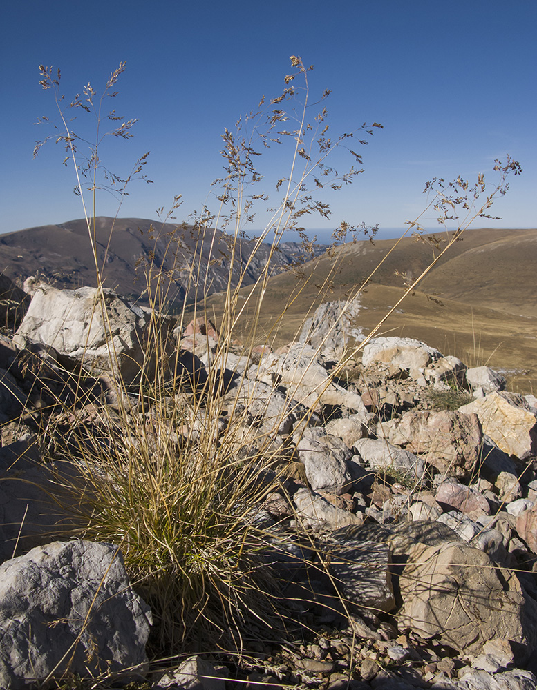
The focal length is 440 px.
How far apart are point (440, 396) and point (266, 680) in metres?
3.93

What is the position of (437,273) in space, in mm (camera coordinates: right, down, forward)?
(21893, -9286, 56500)

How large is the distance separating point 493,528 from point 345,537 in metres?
1.02

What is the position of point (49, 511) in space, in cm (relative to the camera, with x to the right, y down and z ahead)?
(-100, 76, 199)

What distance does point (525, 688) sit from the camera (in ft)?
4.74

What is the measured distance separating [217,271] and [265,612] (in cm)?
160

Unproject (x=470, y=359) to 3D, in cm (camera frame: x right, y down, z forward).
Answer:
(382, 28, 824)

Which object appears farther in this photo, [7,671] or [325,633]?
[325,633]

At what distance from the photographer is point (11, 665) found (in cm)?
118

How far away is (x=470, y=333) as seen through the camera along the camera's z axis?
1381 cm

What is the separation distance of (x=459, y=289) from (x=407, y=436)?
49902 mm

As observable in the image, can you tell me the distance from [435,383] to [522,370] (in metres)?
5.44

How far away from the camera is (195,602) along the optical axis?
165 cm

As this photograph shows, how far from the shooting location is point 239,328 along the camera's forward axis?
2.59 metres

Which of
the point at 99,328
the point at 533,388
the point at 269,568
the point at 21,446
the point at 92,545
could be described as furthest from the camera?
the point at 533,388

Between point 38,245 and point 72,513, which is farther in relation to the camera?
point 38,245

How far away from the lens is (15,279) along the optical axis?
586 cm

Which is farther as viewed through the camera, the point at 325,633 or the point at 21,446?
the point at 21,446

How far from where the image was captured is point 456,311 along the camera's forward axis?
20578 mm

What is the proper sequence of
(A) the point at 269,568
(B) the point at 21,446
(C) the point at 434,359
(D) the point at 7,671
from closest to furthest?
1. (D) the point at 7,671
2. (A) the point at 269,568
3. (B) the point at 21,446
4. (C) the point at 434,359

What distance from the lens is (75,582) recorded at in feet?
4.57

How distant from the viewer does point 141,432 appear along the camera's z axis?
6.73 feet

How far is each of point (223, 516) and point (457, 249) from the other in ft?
241
